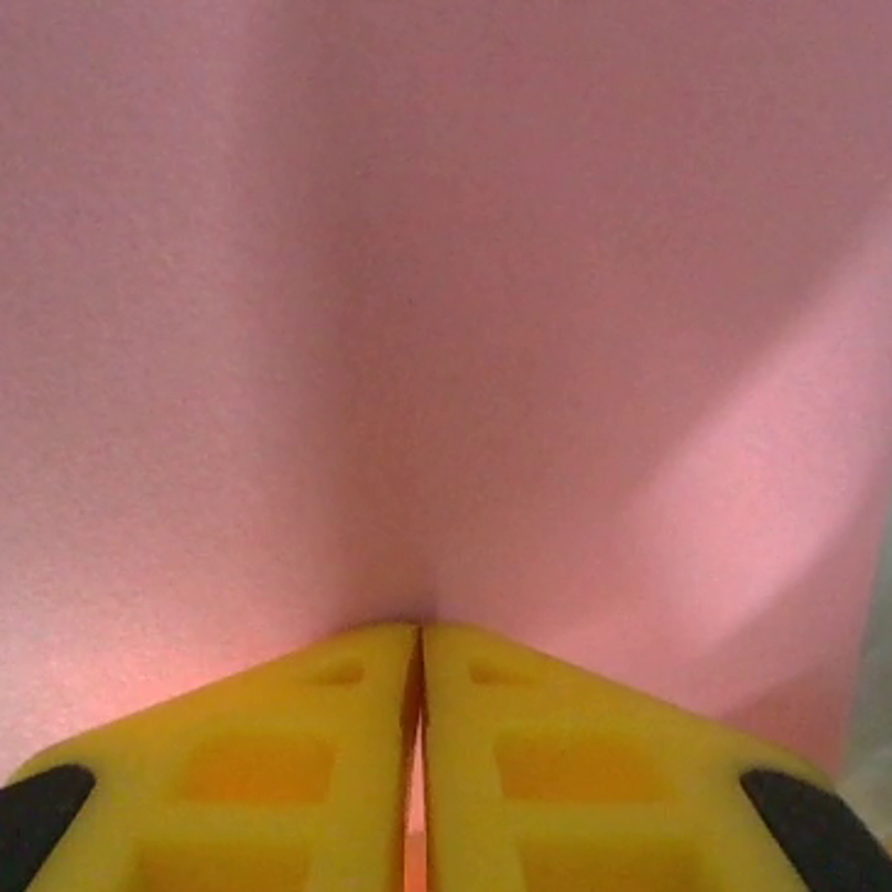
how much do i slide the jaws over and up or down so they're lined up on the sheet at (x=376, y=211)
Answer in a sentence.
Lining up the fingers on the sheet at (x=376, y=211) means moving them 0.1 inches left and 1.9 inches up.
In this picture, how far from the camera is the sheet at (x=376, y=211)? Answer in a sentence.
The depth at the sheet at (x=376, y=211) is 2.8 inches.
